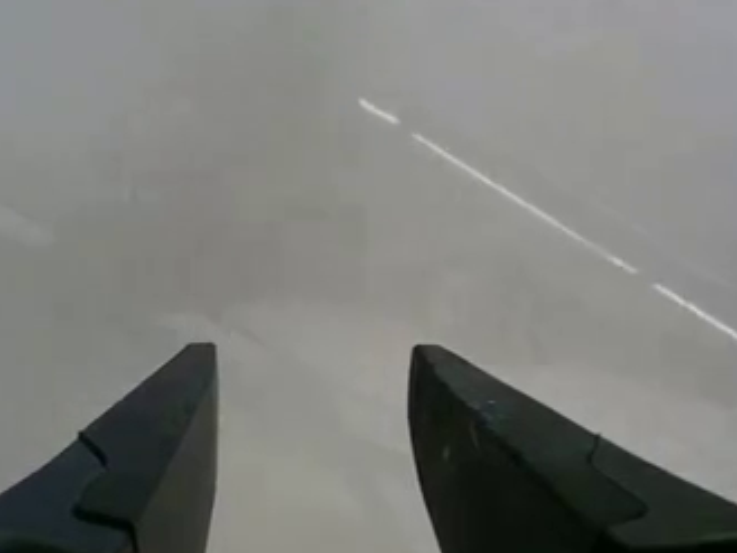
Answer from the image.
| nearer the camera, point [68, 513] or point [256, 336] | point [68, 513] |
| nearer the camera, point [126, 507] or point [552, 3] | point [126, 507] |
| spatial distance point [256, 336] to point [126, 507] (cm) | 18 |
